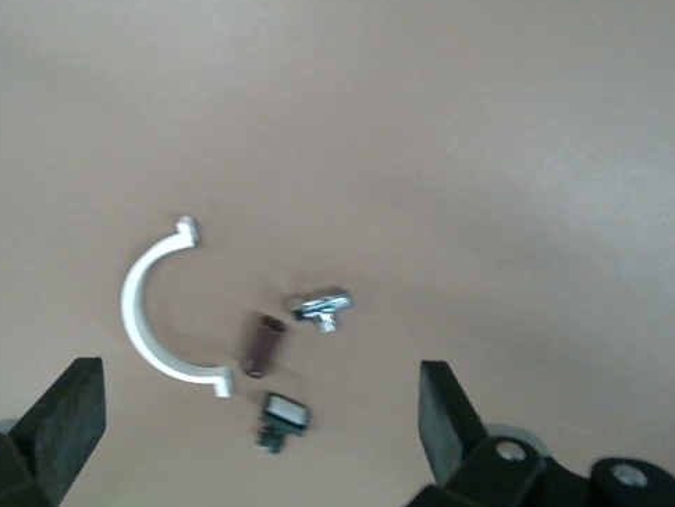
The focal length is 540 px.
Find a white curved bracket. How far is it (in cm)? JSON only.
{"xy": [141, 334], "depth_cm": 58.4}
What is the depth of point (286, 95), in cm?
54.3
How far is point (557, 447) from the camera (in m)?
0.58
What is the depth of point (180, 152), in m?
0.56
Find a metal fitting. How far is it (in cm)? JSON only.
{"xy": [320, 307], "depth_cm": 55.8}
